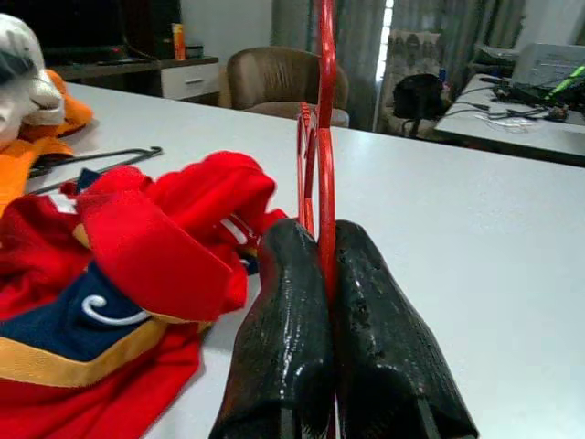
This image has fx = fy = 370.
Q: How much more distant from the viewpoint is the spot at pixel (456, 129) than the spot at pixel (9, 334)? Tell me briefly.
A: About 26.7 inches further away.
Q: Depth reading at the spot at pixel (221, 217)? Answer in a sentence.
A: I'd say 9.3 inches.
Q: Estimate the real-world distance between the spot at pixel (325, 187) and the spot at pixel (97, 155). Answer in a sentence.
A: The distance is about 19.2 inches.
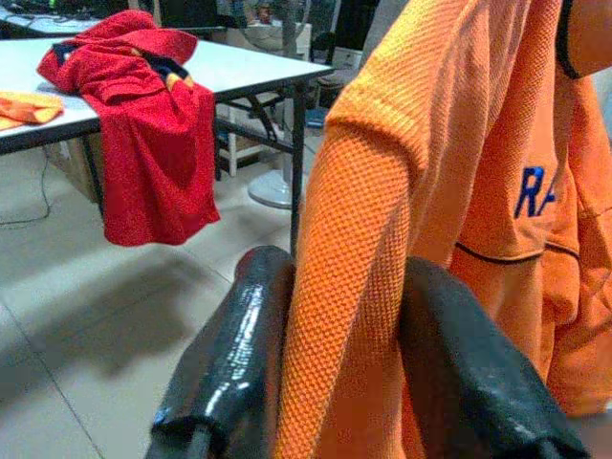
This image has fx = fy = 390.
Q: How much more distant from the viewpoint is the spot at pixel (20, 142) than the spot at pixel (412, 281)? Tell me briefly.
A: About 16.8 inches further away.
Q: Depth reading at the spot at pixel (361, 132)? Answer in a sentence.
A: I'd say 2.8 inches.
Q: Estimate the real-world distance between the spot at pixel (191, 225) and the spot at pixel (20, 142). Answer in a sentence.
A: The distance is about 12.2 inches.
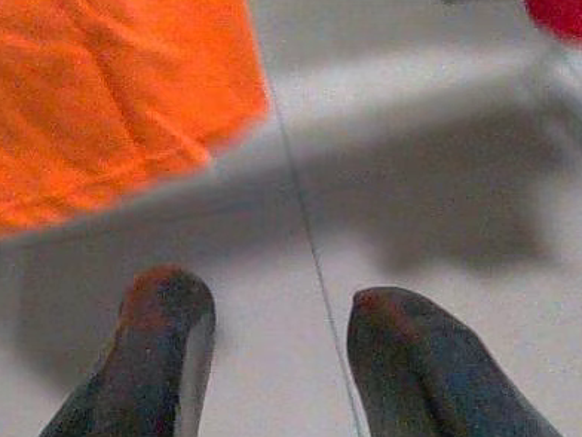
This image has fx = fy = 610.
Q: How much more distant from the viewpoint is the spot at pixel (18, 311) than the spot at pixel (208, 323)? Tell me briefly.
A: About 31.3 inches further away.
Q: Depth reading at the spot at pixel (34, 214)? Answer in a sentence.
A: I'd say 13.3 inches.
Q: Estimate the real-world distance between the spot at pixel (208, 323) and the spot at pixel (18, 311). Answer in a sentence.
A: The distance is about 35.5 inches.
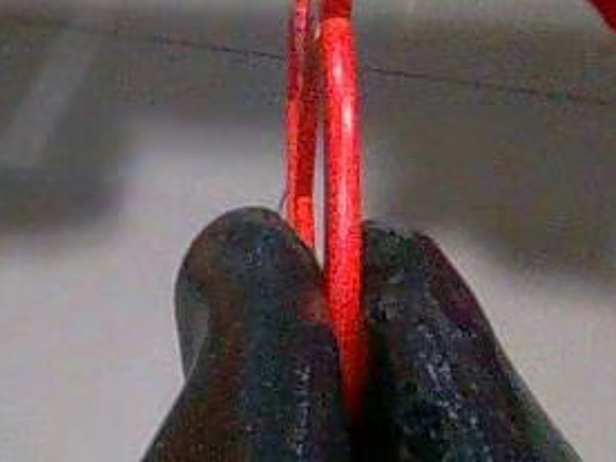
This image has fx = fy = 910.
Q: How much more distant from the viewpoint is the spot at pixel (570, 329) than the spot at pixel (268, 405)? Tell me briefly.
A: About 29.2 inches further away.
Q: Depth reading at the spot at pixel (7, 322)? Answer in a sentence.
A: I'd say 33.2 inches.
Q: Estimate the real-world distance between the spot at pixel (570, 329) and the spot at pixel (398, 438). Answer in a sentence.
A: The distance is about 30.6 inches.
